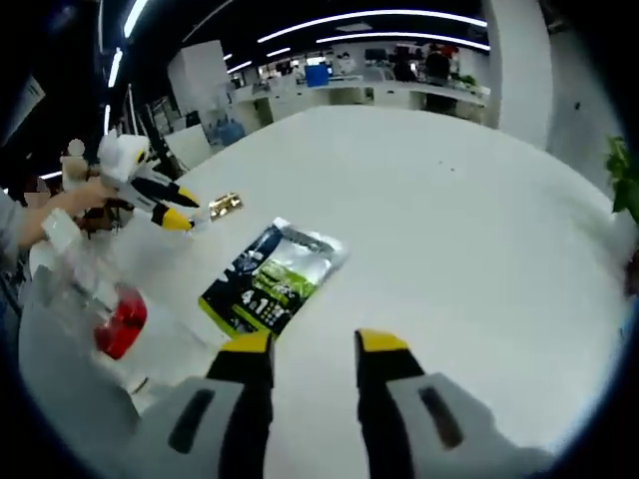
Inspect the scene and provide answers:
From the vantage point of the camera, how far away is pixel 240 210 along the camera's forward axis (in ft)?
1.096

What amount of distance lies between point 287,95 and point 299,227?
2739 millimetres

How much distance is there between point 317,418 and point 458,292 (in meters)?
0.171

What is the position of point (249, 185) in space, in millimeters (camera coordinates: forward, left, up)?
(395, 132, 106)

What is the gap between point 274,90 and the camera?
2.437 metres

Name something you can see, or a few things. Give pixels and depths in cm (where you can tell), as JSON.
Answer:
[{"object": "gold sachet", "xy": [225, 204], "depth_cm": 35.7}, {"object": "red-capped pouch", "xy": [115, 320]}, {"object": "packet", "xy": [270, 274], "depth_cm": 22.3}]

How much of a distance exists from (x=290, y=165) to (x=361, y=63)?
16.414 ft

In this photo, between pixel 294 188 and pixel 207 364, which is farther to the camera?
pixel 294 188

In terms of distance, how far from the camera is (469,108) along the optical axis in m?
1.910

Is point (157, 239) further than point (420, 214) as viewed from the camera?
Yes

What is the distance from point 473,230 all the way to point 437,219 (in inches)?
2.13

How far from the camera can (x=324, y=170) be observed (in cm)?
38.1

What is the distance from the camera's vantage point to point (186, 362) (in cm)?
15.7

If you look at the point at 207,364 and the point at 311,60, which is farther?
the point at 311,60

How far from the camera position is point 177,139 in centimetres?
152.1

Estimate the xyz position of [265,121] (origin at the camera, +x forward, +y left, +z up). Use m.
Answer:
(3.320, 0.919, 2.135)

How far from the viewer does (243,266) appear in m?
0.239

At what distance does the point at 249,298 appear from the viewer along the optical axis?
0.205 metres
